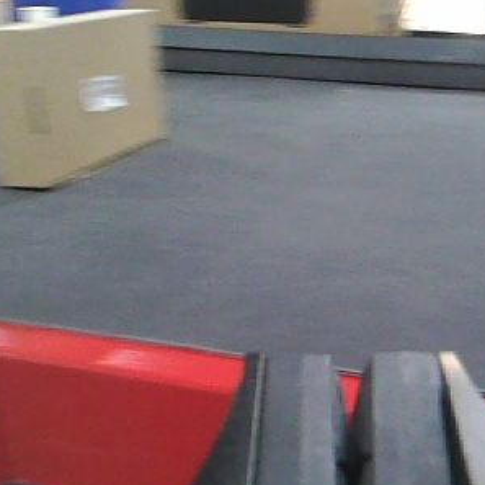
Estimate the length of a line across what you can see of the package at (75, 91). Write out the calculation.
Actual size ≈ 14.9 cm
Edges: (65, 17), (86, 171)
Apparent size = sqrt((86 - 65)^2 + (171 - 17)^2) = 155 px
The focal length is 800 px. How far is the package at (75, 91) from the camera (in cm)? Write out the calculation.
Depth = focal length * actual size / apparent size = 800 * 14.9 / 155 = 76.9 cm
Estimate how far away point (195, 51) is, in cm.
144.9
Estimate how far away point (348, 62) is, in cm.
136.2
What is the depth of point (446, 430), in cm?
9.9
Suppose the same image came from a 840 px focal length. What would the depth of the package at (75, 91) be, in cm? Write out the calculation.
Depth = focal length * actual size / apparent size = 840 * 14.9 / 155 = 80.7 cm
